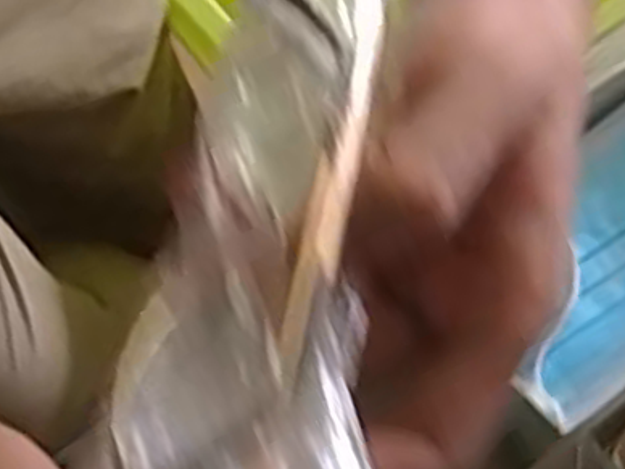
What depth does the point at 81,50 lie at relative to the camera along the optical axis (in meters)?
0.69

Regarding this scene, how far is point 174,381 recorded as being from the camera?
0.20 metres

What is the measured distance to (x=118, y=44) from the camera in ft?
2.33

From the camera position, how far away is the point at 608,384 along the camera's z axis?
1.188 ft

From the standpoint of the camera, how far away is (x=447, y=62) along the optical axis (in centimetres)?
22.5

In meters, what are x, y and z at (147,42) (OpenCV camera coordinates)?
(-0.099, -0.121, 0.745)

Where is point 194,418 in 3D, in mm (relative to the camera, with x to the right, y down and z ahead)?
(-20, 33, 198)

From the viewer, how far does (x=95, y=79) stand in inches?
27.95

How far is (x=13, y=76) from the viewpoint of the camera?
0.66m

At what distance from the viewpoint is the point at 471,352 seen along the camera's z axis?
0.798 feet

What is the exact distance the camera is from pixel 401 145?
0.21 meters
